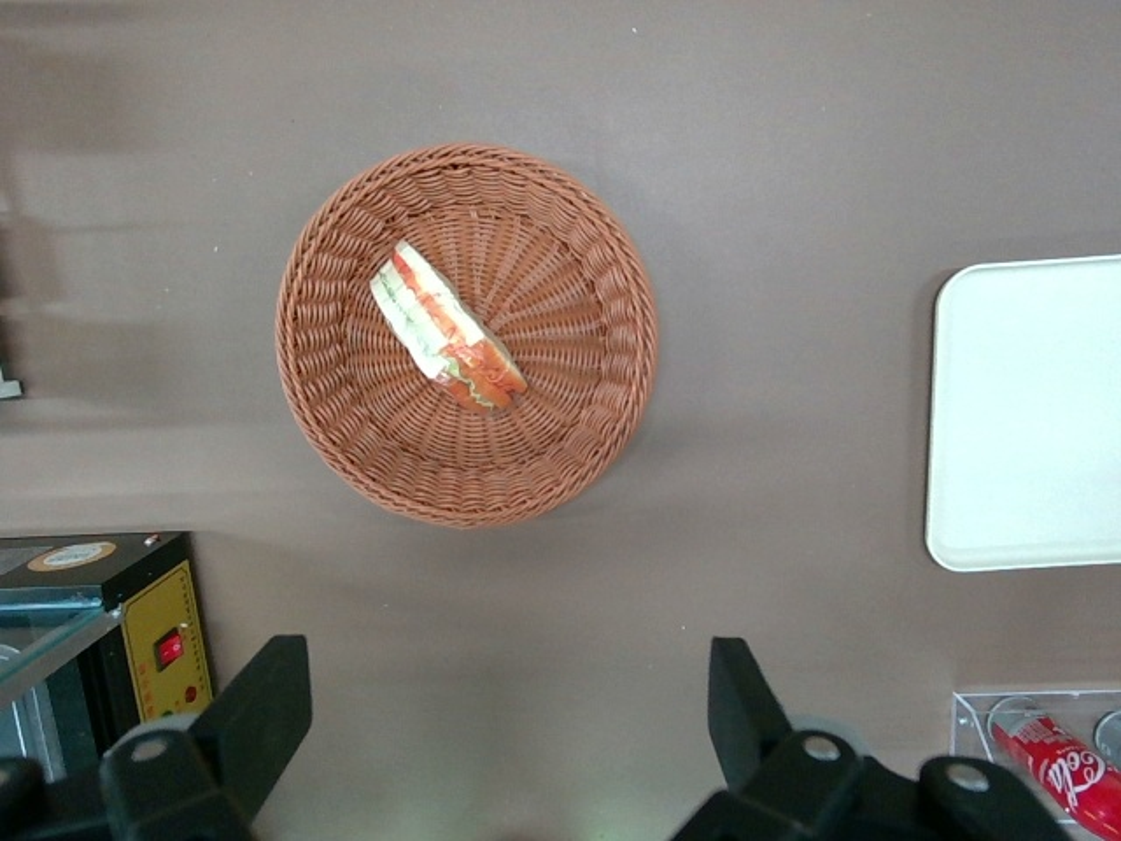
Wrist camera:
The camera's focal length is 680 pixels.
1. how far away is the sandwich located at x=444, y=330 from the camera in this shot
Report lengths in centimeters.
46.3 centimeters
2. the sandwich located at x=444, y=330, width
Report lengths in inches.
2.0 inches
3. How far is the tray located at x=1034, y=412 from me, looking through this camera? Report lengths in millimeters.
573 millimeters
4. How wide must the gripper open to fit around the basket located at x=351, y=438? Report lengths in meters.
0.293 meters
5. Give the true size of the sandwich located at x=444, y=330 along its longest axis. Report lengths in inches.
5.8 inches
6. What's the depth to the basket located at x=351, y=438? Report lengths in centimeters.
55.8 centimeters
